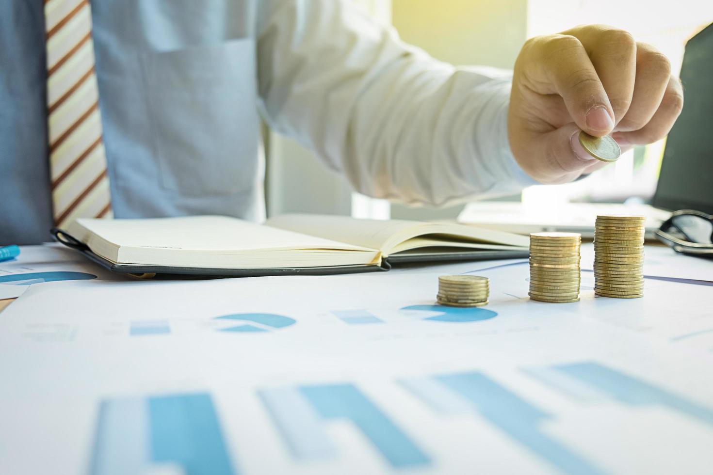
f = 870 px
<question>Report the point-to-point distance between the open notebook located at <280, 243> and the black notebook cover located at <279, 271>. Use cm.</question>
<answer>Roughly 2.0 centimeters in a straight line.</answer>
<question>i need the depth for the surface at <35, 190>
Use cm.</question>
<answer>Its depth is about 70.8 centimeters.</answer>
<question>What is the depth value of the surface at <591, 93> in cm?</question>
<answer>46.0 centimeters, roughly.</answer>
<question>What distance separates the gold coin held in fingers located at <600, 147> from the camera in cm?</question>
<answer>It's about 46.6 centimeters away.</answer>
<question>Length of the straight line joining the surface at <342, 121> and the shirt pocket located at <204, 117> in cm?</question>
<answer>Roughly 12.9 centimeters.</answer>
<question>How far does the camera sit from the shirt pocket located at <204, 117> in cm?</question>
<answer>82.0 centimeters from the camera.</answer>
